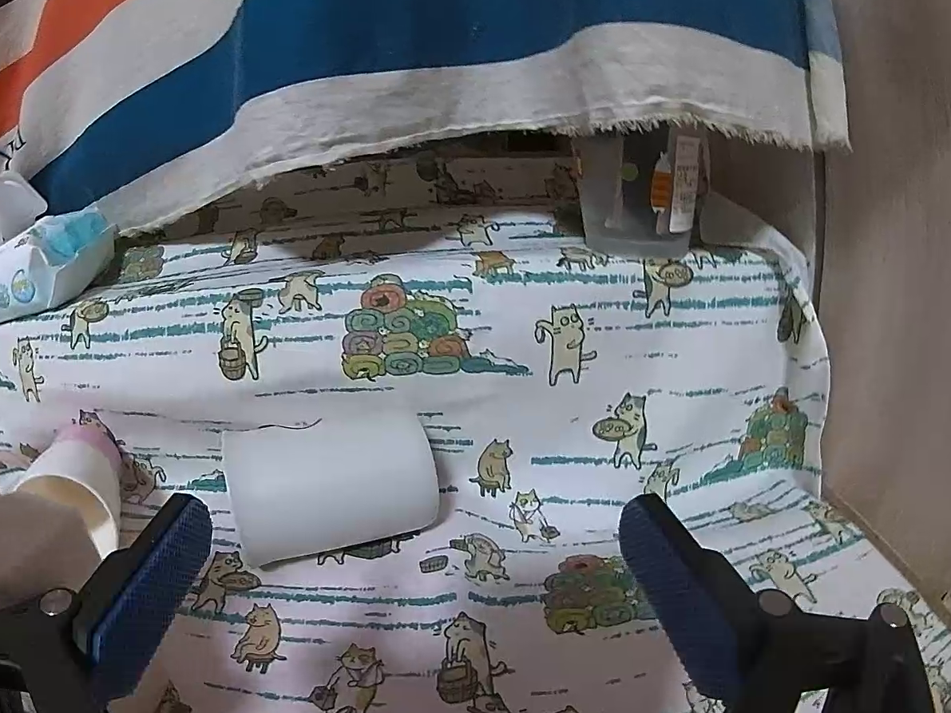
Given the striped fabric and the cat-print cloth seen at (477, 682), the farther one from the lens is the striped fabric.
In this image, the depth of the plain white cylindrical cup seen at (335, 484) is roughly 242 mm.
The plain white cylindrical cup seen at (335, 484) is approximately 71 mm in width.
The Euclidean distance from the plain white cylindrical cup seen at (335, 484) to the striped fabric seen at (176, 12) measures 331 mm.
